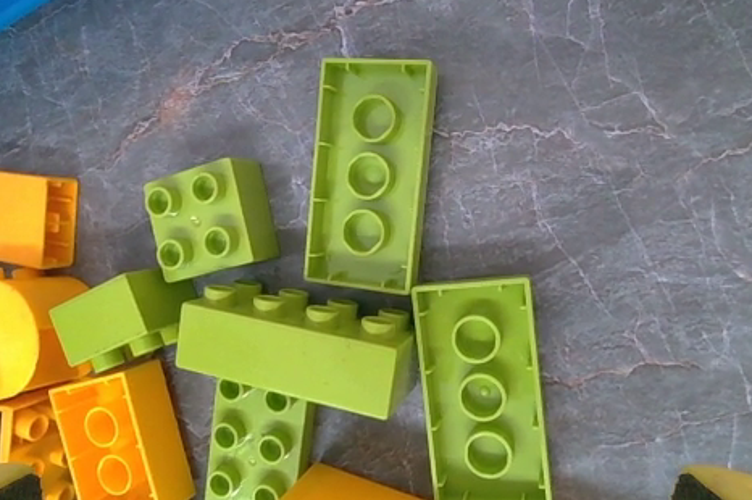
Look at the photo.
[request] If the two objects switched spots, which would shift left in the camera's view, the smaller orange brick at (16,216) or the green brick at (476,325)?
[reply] the green brick
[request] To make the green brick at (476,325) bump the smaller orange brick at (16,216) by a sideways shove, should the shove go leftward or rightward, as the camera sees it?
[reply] leftward
